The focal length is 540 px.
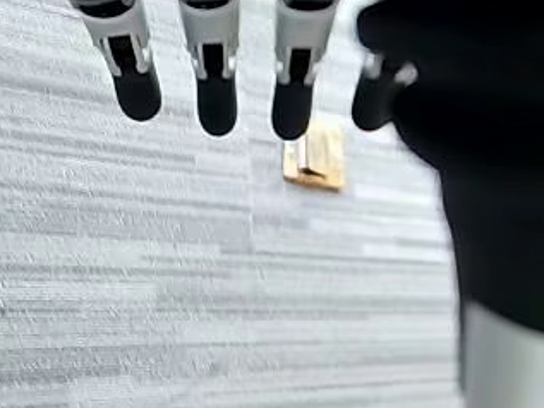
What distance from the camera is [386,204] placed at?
34.19 inches

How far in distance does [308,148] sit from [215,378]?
0.354m

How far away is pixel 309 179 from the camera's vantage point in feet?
2.619

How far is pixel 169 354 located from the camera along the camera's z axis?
646mm

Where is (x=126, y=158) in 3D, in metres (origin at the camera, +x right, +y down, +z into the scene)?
(-0.180, -0.056, 0.676)

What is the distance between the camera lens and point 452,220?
0.213 ft

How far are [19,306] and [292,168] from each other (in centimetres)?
39.7

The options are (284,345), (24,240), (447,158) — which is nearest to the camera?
(447,158)

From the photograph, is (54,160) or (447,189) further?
(54,160)

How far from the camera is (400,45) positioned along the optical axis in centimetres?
6.3

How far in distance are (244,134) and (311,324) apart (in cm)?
28.6

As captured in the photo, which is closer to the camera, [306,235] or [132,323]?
[132,323]

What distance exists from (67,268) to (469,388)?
604 mm

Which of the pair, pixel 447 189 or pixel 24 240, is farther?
pixel 24 240

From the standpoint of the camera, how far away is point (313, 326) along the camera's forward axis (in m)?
0.746

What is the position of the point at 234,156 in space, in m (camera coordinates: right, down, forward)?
(-0.052, -0.065, 0.751)

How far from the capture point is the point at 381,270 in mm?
833

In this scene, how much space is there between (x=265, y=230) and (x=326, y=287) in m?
0.126

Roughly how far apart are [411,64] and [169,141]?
667 millimetres

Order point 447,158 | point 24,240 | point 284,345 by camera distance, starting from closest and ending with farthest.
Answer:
point 447,158 → point 24,240 → point 284,345

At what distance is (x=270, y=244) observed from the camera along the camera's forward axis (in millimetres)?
745

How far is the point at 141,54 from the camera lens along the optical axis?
156 millimetres

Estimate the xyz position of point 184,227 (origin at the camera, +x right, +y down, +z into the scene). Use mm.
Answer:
(-112, 30, 692)
